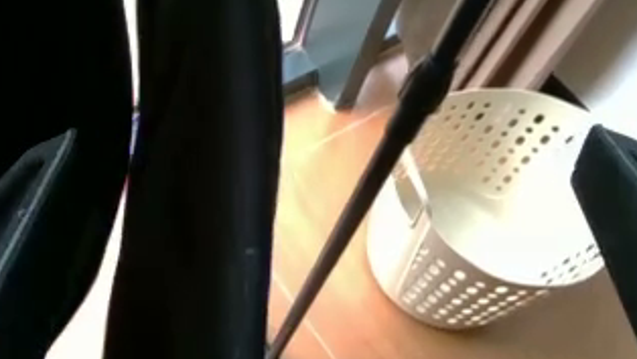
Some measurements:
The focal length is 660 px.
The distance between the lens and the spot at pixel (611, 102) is 153.6 cm.
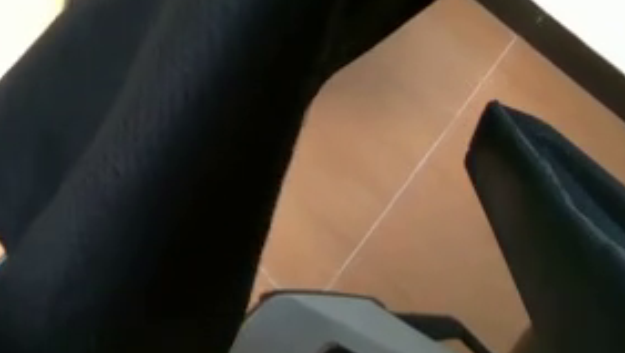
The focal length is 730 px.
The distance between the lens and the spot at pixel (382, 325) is 102.2 cm.
